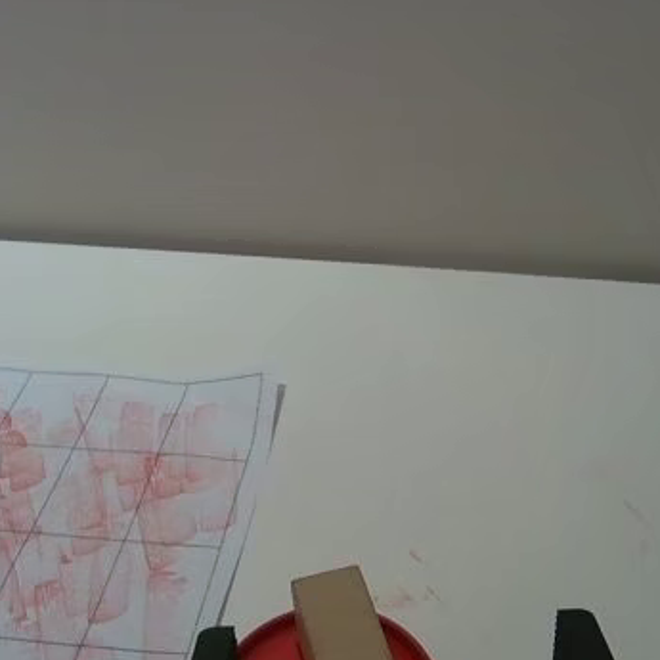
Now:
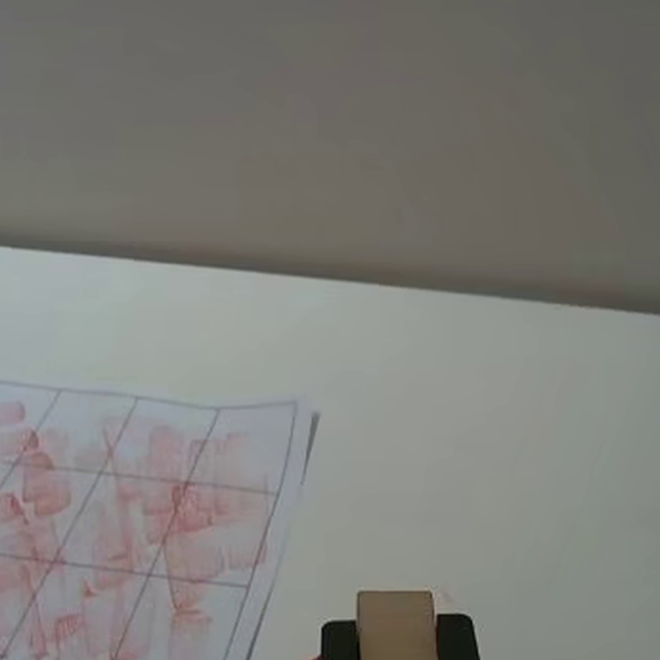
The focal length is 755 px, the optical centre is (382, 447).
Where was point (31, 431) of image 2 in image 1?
[4, 411]
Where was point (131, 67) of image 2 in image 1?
[88, 58]
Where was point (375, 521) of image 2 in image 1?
[341, 481]
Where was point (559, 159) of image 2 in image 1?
[507, 133]
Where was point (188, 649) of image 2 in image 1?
[163, 607]
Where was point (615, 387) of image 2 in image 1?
[568, 349]
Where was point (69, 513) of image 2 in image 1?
[44, 486]
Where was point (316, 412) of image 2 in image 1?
[282, 384]
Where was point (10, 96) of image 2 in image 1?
out of view
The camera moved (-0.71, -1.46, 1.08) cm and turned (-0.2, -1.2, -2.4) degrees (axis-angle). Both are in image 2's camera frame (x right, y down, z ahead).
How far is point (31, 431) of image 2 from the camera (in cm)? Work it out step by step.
In image 1: (4, 411)
Lens distortion: small
Corrected for the turn = (4, 411) rotated by (0.2, 1.2, 2.4) degrees = (25, 393)
Shift in y = 393 - 431 = -38 px
Pixels from centre = 393 - 447 = -54 px
Depth = (focal length · move down - pixels from centre · move ahead) / shift = (755 · (-1.46) - (-54) · 1.08) / (-38) = (-1102.3 - (-58.32)) / (-38) = -1043.98 / (-38) = 27.5 cm
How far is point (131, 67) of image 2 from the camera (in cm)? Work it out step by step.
In image 1: (88, 58)
Lens distortion: small
Corrected for the turn = (88, 58) rotated by (0.2, 1.2, 2.4) degrees = (122, 46)
Shift in y = 46 - 67 = -21 px
Pixels from centre = 46 - 447 = -401 px
Depth = (focal length · move down - pixels from centre · move ahead) / shift = (755 · (-1.46) - (-401) · 1.08) / (-21) = (-1102.3 - (-433.08)) / (-21) = -669.22 / (-21) = 31.9 cm
